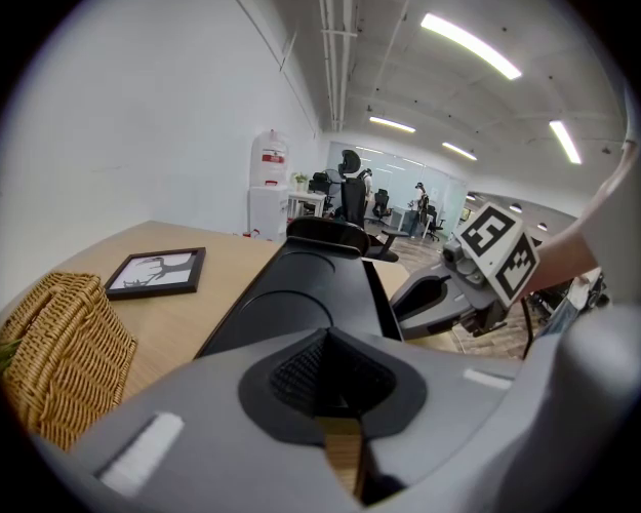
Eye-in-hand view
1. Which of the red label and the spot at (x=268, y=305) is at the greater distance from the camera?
The red label
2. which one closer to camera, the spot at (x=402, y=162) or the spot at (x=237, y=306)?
The spot at (x=237, y=306)
